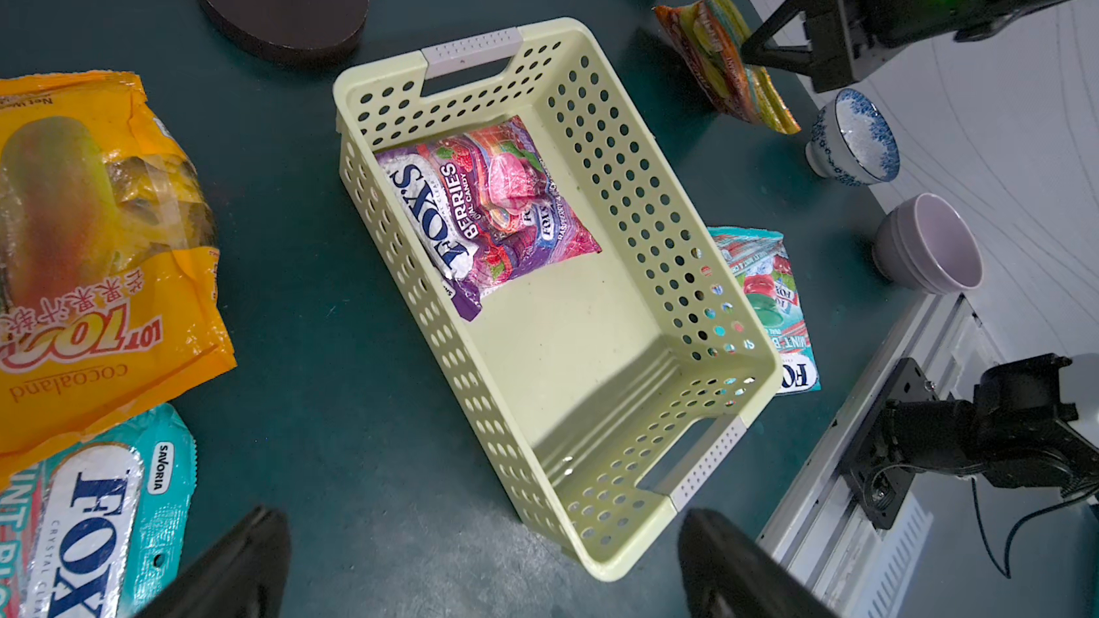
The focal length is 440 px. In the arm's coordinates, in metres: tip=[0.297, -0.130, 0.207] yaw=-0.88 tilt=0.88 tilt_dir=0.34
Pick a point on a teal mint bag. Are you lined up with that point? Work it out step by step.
Teal mint bag: at (66, 551)
Spot straight below the gripper: (360, 479)
Offset right in the image ≈ -0.128 m
Offset up in the image ≈ -0.024 m
Image right, in the arm's axes = (cos(yaw), sin(yaw)) = (cos(-0.88), sin(-0.88)) = (0.637, -0.771)
Image up, in the arm's axes = (-sin(yaw), cos(yaw)) = (0.771, 0.637)
Move = offset right · image right + offset up · image up = -0.128 · (0.637, -0.771) + (-0.024) · (0.771, 0.637) = (-0.100, 0.083) m
Target = tip + move = (0.297, -0.130) + (-0.100, 0.083) = (0.197, -0.047) m
Length of the move = √((-0.100)² + 0.083²) = 0.130 m
Lined up (within 0.02 m)? 0.130 ≥ 0.02, so no
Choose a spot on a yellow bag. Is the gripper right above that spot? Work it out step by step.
Yellow bag: at (33, 244)
Spot straight below the gripper: (360, 479)
Offset right in the image ≈ -0.158 m
Offset up in the image ≈ 0.096 m
Image right, in the arm's axes = (cos(yaw), sin(yaw)) = (cos(-0.88), sin(-0.88)) = (0.637, -0.771)
Image up, in the arm's axes = (-sin(yaw), cos(yaw)) = (0.771, 0.637)
Move = offset right · image right + offset up · image up = -0.158 · (0.637, -0.771) + 0.096 · (0.771, 0.637) = (-0.027, 0.183) m
Target = tip + move = (0.297, -0.130) + (-0.027, 0.183) = (0.270, 0.053) m
Length of the move = √((-0.027)² + 0.183²) = 0.185 m
Lined up (within 0.02 m)? 0.185 ≥ 0.02, so no
